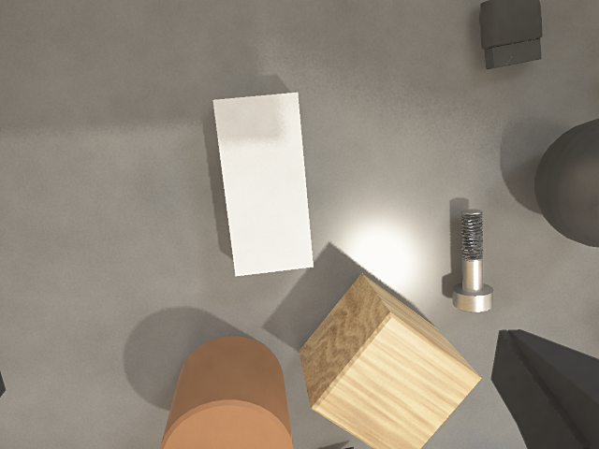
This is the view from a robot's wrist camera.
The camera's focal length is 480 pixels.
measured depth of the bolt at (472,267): 9 in
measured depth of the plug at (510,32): 8 in
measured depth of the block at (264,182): 8 in
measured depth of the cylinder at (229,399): 7 in
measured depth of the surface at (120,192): 8 in
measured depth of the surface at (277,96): 8 in
